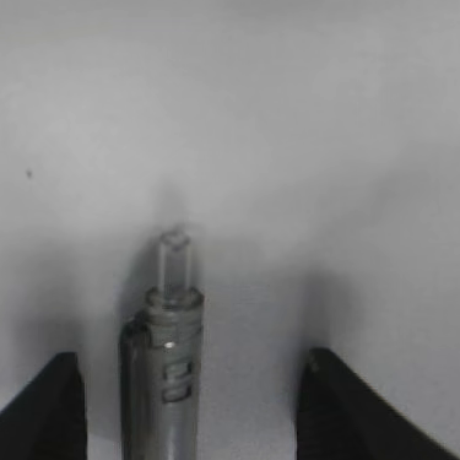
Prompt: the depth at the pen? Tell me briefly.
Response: 11.5 cm.

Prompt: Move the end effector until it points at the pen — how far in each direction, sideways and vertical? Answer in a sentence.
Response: It needs 0.4 cm to the left and 0.6 cm down.

